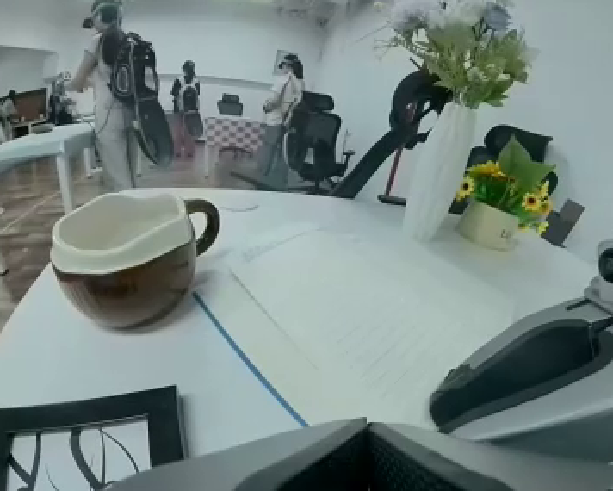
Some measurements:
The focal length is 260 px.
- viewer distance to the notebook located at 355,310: 21.1 centimeters
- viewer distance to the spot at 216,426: 11.7 centimeters
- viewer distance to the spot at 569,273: 39.3 centimeters
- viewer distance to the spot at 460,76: 27.5 centimeters
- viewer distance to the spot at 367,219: 43.6 centimeters
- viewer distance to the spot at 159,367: 14.5 centimeters
